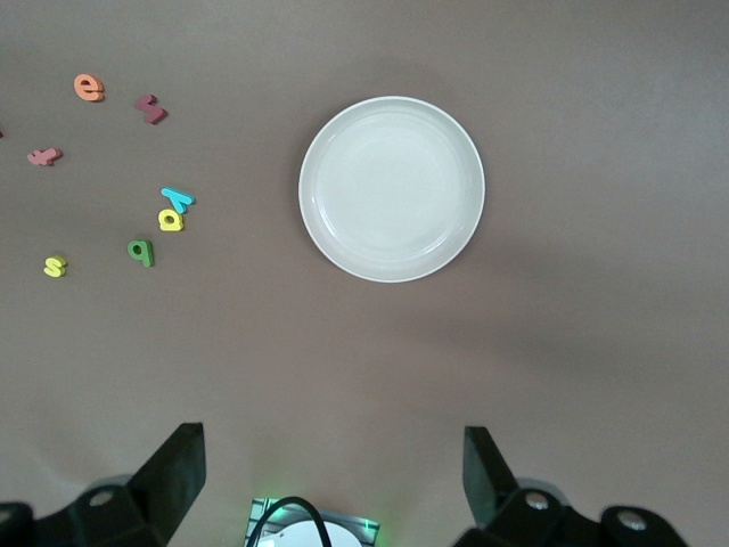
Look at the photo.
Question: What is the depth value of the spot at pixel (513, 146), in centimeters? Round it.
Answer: 47 cm

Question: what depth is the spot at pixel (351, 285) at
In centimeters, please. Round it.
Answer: 54 cm

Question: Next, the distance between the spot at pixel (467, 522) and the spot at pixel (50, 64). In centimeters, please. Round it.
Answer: 79 cm

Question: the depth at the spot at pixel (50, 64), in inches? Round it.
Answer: 18 in

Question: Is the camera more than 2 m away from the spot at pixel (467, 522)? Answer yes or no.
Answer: no

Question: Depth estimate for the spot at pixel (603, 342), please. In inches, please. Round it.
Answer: 22 in

